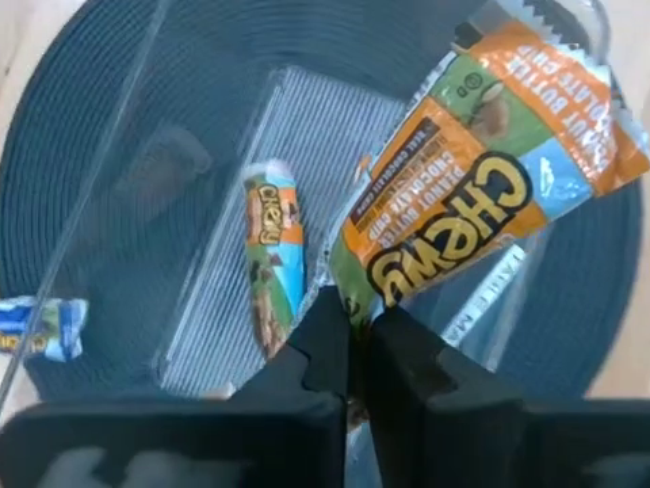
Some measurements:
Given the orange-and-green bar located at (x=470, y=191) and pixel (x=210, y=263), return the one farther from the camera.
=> As for the orange-and-green bar located at (x=470, y=191) and pixel (x=210, y=263), the farther away is pixel (x=210, y=263).
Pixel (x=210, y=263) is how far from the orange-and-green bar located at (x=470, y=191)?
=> Taking depth into account, the orange-and-green bar located at (x=470, y=191) and pixel (x=210, y=263) are 20.2 cm apart.
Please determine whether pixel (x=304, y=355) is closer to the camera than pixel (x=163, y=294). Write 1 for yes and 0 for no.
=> 1
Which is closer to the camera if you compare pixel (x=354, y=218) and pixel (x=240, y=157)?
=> The nearer to the camera, of pixel (x=354, y=218) and pixel (x=240, y=157), is pixel (x=354, y=218).
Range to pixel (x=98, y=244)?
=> The camera sees pixel (x=98, y=244) at a depth of 26.4 cm.
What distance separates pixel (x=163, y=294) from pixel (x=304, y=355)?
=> The distance of pixel (x=163, y=294) from pixel (x=304, y=355) is about 20.9 cm.
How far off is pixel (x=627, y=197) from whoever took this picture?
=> The picture puts pixel (x=627, y=197) at a depth of 23.8 cm.
